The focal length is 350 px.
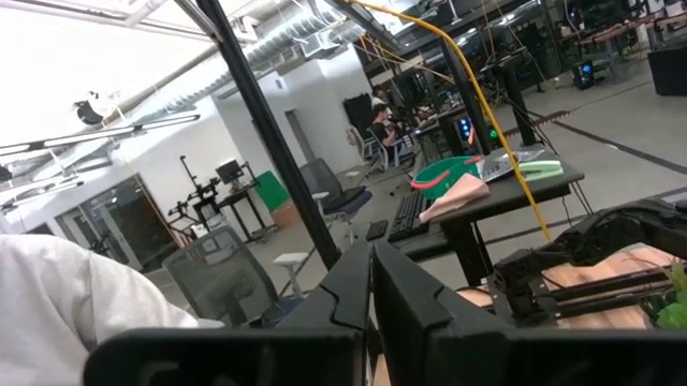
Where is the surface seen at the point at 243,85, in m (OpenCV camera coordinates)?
(-0.208, -0.237, 0.735)

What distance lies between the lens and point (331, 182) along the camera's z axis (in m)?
3.634

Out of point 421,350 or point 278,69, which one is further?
point 278,69

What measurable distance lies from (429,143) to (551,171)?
2.772 m

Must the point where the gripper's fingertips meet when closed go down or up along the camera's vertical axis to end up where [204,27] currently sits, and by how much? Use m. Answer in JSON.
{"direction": "up", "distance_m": 0.355}

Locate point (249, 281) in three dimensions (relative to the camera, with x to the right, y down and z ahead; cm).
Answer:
(-55.8, 52.6, 211.7)

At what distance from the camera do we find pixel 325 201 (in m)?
3.632

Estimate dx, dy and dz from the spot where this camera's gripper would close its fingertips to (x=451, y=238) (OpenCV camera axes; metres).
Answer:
(0.363, 0.125, 1.051)

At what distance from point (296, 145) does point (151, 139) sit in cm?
213.8

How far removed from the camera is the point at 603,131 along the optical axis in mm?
4124

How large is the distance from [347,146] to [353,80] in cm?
103.8

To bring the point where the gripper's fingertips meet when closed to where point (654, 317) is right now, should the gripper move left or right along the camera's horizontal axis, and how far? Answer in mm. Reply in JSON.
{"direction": "right", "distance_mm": 436}

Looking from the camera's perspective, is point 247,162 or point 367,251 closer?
point 367,251

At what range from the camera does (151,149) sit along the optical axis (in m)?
5.089

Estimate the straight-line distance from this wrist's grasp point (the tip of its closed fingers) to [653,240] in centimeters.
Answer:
46.5

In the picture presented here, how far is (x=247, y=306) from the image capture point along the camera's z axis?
201.0 cm

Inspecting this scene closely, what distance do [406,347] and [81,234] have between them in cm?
604.5

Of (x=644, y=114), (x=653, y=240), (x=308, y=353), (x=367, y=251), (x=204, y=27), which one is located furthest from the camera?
(x=644, y=114)

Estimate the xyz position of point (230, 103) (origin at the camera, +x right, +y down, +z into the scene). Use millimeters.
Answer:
(-1707, -1433, 5334)

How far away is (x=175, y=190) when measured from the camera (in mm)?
5201

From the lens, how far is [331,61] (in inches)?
212.50

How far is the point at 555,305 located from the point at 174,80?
5.323m

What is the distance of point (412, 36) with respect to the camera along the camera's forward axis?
16.656ft

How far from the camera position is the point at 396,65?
5.176 metres

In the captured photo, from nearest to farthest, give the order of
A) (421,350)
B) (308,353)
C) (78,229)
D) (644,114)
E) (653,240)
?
(308,353) < (421,350) < (653,240) < (644,114) < (78,229)

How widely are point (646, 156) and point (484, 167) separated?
2.915m

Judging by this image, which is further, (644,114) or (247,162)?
(247,162)
